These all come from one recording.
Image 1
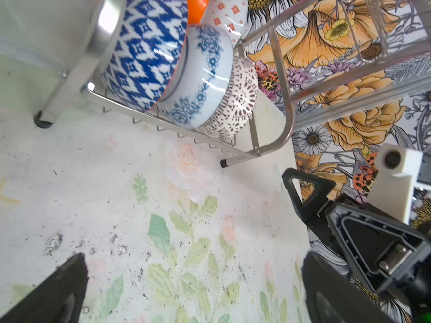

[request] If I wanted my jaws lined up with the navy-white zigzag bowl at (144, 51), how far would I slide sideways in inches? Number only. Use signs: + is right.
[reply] -1.5
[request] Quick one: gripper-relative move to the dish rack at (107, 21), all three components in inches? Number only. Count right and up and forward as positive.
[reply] (-2.1, 3.5, 3.8)
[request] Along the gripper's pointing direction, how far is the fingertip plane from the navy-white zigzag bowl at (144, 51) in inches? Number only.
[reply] 4.8
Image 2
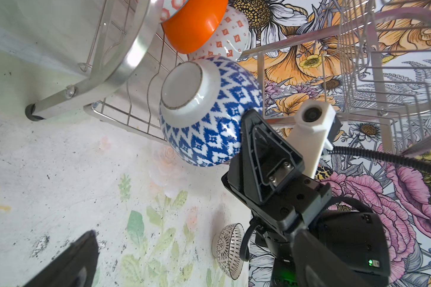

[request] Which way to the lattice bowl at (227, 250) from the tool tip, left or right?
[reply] right
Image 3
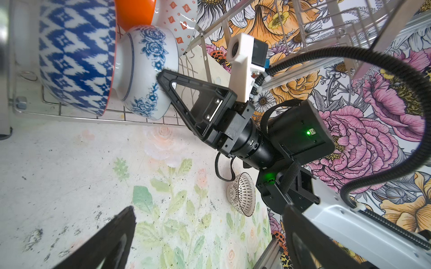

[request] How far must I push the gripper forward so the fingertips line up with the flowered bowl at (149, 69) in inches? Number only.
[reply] 4.3
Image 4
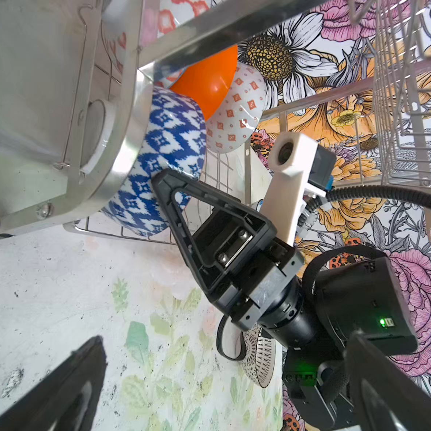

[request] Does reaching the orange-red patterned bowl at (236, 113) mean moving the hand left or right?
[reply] right
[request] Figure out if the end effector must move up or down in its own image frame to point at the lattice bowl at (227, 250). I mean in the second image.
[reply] down
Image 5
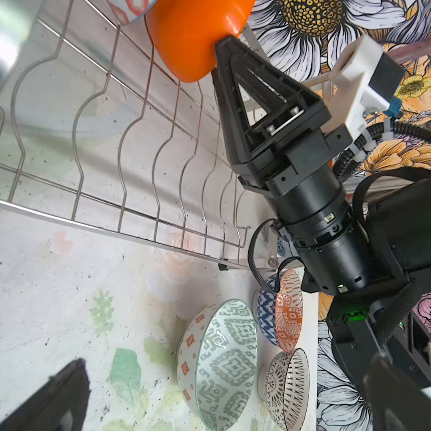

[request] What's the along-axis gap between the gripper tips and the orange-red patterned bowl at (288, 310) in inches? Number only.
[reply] 12.3
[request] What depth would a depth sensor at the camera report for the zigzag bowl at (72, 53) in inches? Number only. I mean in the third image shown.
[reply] 4.4
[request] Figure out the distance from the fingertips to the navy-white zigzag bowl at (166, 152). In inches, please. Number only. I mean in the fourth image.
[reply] 4.6
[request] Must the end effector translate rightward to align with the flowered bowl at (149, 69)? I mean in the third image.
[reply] No
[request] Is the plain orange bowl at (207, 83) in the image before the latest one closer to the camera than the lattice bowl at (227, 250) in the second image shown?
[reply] Yes
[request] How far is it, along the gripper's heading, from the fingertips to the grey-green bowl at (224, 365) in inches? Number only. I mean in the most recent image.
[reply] 6.8
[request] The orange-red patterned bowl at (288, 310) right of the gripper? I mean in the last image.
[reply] Yes
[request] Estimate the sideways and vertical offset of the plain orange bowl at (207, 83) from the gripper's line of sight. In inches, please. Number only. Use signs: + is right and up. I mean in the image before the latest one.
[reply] (-0.7, 3.3)
